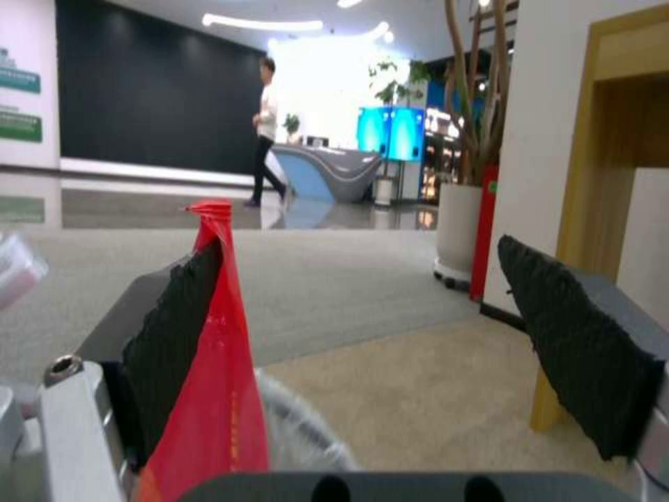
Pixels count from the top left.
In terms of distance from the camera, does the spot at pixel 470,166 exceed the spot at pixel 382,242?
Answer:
No.
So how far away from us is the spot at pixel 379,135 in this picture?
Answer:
I'd estimate 6.17 meters.
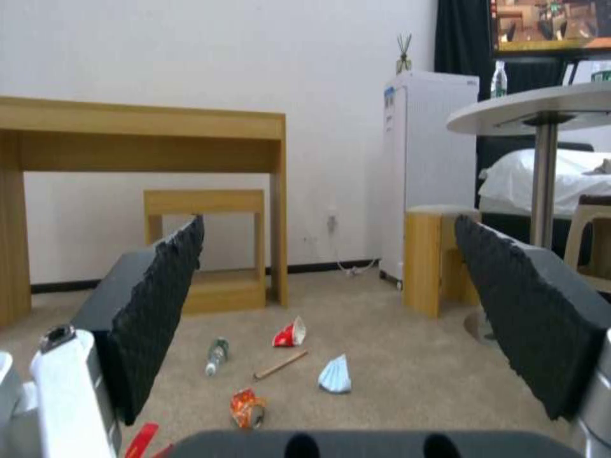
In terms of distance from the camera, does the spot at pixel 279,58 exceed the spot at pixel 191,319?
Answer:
Yes.
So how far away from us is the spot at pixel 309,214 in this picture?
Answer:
I'd estimate 2.26 meters.
